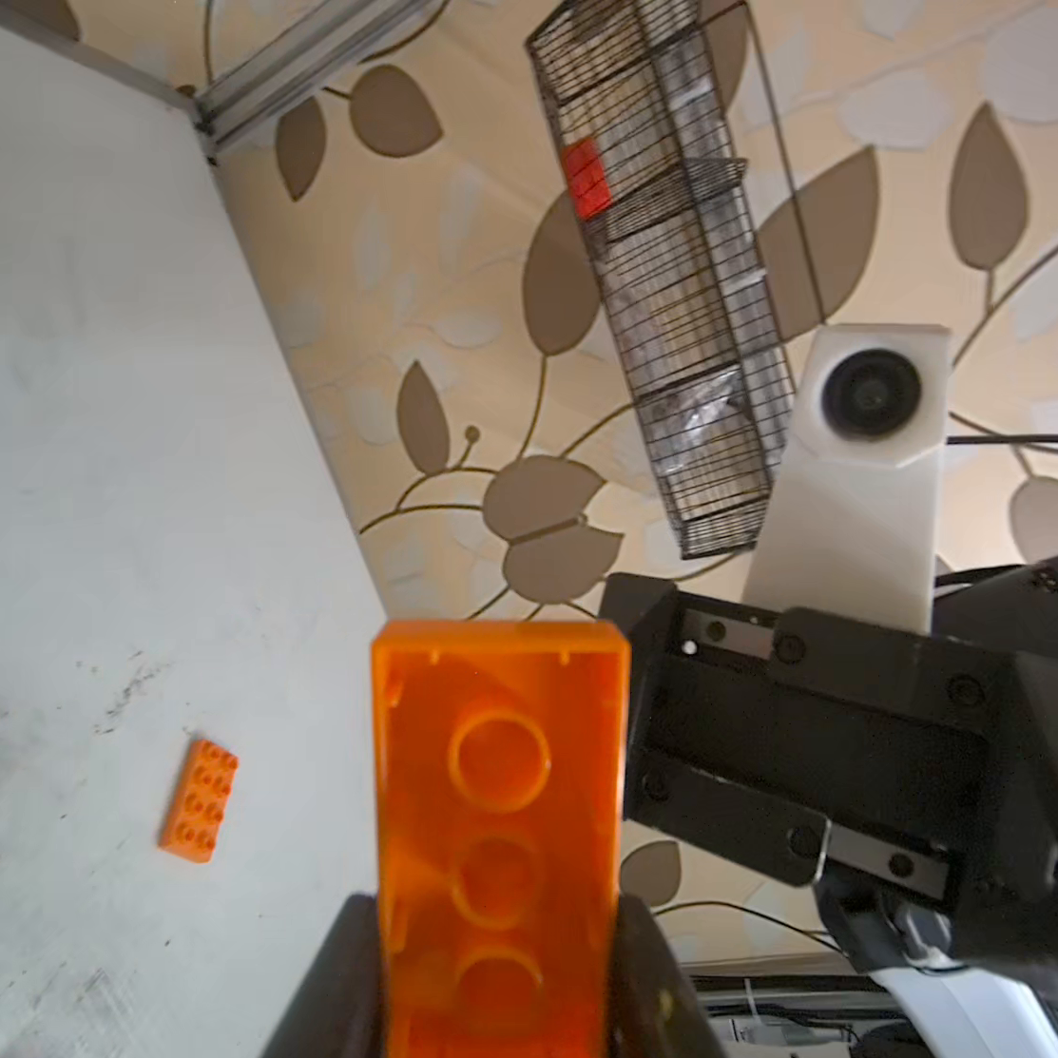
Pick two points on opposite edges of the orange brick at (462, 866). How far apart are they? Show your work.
Real size ≈ 3.1 cm
Edge pixels: (379, 866), (615, 866)
Size in the image = 615 - 379 = 236 px
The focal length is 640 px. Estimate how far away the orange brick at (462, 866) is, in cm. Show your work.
Depth = focal length × real size / size in the image = 640 × 3.1 / 236 = 8.4 cm
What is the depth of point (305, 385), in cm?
69.4
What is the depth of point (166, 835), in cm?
37.1
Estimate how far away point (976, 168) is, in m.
0.494
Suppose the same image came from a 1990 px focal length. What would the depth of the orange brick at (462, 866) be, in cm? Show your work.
Depth = focal length × real size / size in the image = 1990 × 3.1 / 236 = 26.1 cm
